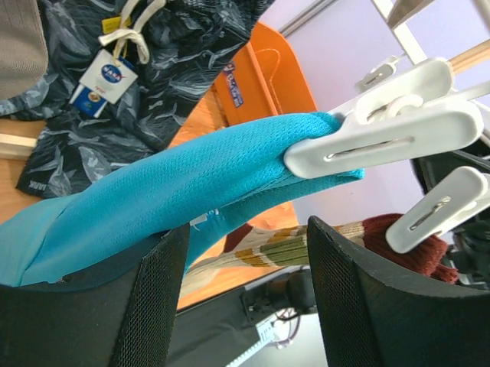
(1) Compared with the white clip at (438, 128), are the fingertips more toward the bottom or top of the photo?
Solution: Bottom
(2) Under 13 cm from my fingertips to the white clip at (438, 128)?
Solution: Yep
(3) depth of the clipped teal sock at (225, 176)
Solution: Roughly 10.9 cm
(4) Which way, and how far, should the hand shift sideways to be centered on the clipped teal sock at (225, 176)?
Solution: 0.8 cm to the left
